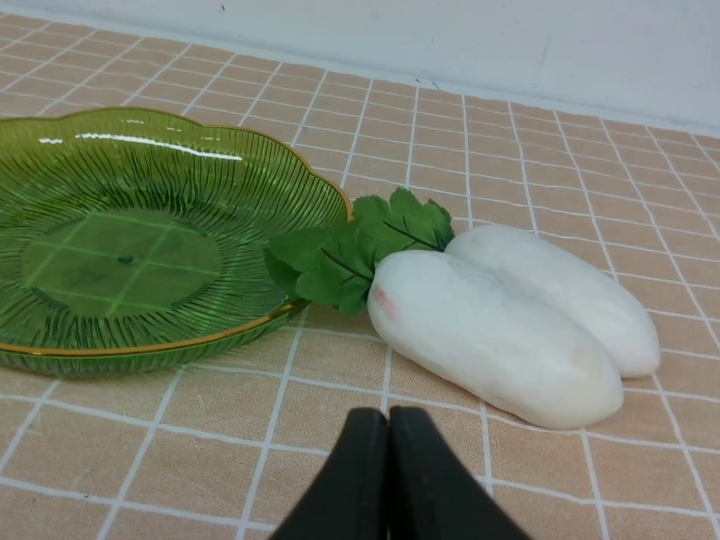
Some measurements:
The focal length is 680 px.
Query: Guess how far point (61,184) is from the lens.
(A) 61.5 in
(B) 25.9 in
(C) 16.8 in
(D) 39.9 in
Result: (C) 16.8 in
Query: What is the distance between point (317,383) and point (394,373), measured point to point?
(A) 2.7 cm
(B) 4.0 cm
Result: (B) 4.0 cm
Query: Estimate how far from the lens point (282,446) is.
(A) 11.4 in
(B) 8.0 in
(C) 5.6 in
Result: (A) 11.4 in
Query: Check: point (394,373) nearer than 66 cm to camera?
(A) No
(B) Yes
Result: (B) Yes
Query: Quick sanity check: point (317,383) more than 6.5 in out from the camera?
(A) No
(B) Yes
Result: (B) Yes
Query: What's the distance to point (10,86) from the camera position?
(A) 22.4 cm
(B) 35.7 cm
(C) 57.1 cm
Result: (C) 57.1 cm
